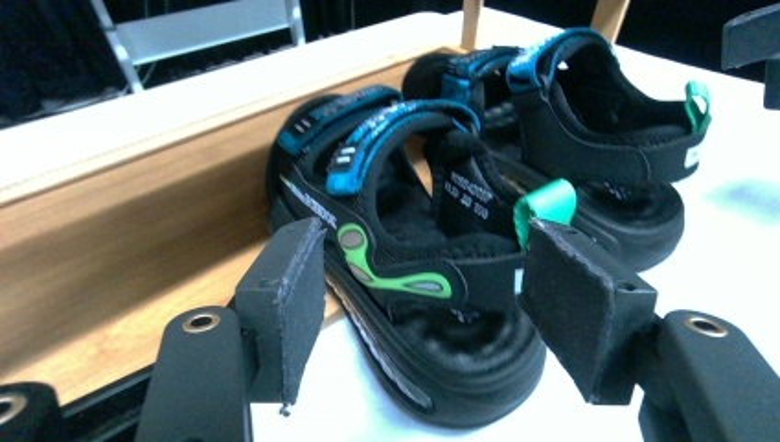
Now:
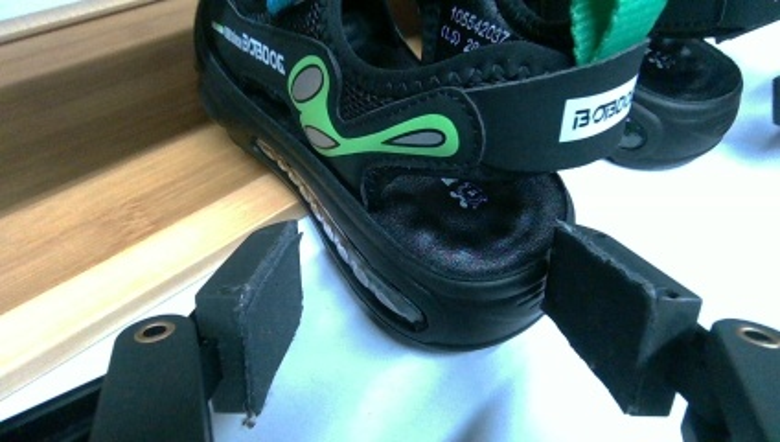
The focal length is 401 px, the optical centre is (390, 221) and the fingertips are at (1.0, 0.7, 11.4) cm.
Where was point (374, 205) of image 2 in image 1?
[396, 320]
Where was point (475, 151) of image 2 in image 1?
[461, 297]
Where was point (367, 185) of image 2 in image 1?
[391, 307]
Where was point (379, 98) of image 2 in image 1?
[400, 258]
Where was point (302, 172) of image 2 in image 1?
[345, 290]
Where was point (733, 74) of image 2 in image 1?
[675, 203]
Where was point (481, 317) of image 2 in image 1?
[474, 405]
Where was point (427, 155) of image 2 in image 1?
[432, 296]
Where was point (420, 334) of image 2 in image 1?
[430, 416]
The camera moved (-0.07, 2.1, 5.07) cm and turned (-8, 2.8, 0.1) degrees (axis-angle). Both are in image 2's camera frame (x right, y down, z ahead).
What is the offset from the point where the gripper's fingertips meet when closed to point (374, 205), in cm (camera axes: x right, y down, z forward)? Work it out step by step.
In image 1: (396, 320)
Lens distortion: small
With the camera's turn undone = (396, 320) rotated by (8, -2.8, -0.1) degrees = (377, 262)
Shift in y = 262 - 205 = 57 px
Pixels from centre = 262 - 221 = 41 px
Depth = (focal length * move down - pixels from centre * move ahead) / shift = (401 * 2.1 - 41 * 5.07) / 57 = (842.1 - 207.87) / 57 = 634.23 / 57 = 11.1 cm
Right of the camera = (x - centre x) * depth / focal length = (374 - 390) * 11.1 / 401 = -0.4 cm
Down from the camera = (y - centre y) * depth / focal length = (205 - 221) * 11.1 / 401 = -0.4 cm
From the fingertips = (right, down, depth) - fingertips = (-0.4, -0.4, 11.1) - (1.0, 0.7, 11.4) = (-1.4, -1.1, -0.3) cm
Between the fingers? maybe
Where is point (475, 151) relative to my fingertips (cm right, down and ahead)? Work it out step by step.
In image 1: (461, 297)
Lens distortion: small
With the camera's turn undone = (461, 297) rotated by (8, -2.8, -0.1) degrees = (440, 240)
Shift in y = 240 - 151 = 89 px
Pixels from centre = 240 - 221 = 19 px
Depth = (focal length * move down - pixels from centre * move ahead) / shift = (401 * 2.1 - 19 * 5.07) / 89 = (842.1 - 96.33) / 89 = 745.77 / 89 = 8.4 cm
Right of the camera = (x - centre x) * depth / focal length = (475 - 390) * 8.4 / 401 = 1.8 cm
Down from the camera = (y - centre y) * depth / focal length = (151 - 221) * 8.4 / 401 = -1.5 cm
From the fingertips = (right, down, depth) - fingertips = (1.8, -1.5, 8.4) - (1.0, 0.7, 11.4) = (0.8, -2.2, -3.0) cm
Between the fingers? no
